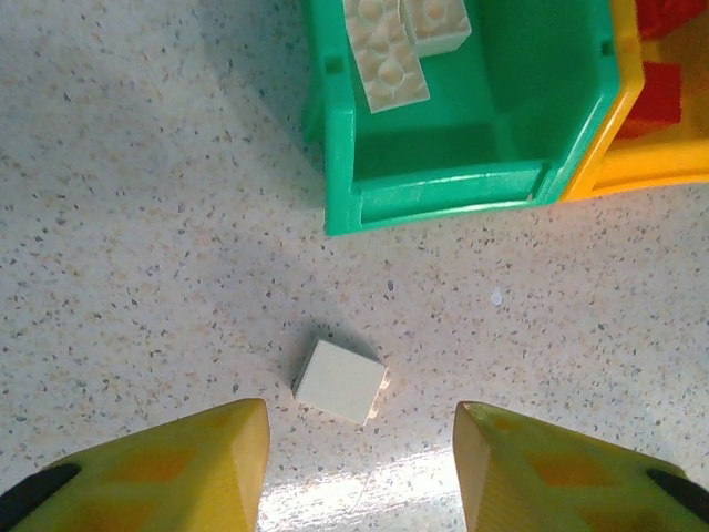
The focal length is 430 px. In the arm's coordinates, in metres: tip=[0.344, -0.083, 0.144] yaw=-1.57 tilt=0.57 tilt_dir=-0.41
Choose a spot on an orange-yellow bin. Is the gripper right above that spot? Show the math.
Orange-yellow bin: pixel (670, 155)
Going straight down, the gripper lands at: (298, 344)
Gap right in the image ≈ 0.182 m
Gap up in the image ≈ 0.095 m
Image right, in the arm's axes = (cos(yaw), sin(yaw)) = (cos(-1.57), sin(-1.57)) = (0.001, -1.000)
Image up, in the arm's axes = (-sin(yaw), cos(yaw)) = (1.000, 0.001)
Move = gap right * image right + gap up * image up = 0.182 * (0.001, -1.000) + 0.095 * (1.000, 0.001) = (0.095, -0.182) m
New position = tip + move = (0.344, -0.083) + (0.095, -0.182) = (0.439, -0.265) m
Length of the move = sqrt(0.095^2 + (-0.182)^2) = 0.205 m
Lined up (within 0.02 m)? 0.205 >= 0.02, so no
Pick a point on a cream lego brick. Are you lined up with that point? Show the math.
Cream lego brick: pixel (382, 49)
Going straight down, the gripper lands at: (298, 344)
Gap right in the image ≈ 0.036 m
Gap up in the image ≈ 0.143 m
Image right, in the arm's axes = (cos(yaw), sin(yaw)) = (cos(-1.57), sin(-1.57)) = (0.001, -1.000)
Image up, in the arm's axes = (-sin(yaw), cos(yaw)) = (1.000, 0.001)
Move = gap right * image right + gap up * image up = 0.036 * (0.001, -1.000) + 0.143 * (1.000, 0.001) = (0.143, -0.036) m
New position = tip + move = (0.344, -0.083) + (0.143, -0.036) = (0.487, -0.119) m
Length of the move = sqrt(0.143^2 + (-0.036)^2) = 0.147 m
Lined up (within 0.02 m)? 0.147 >= 0.02, so no
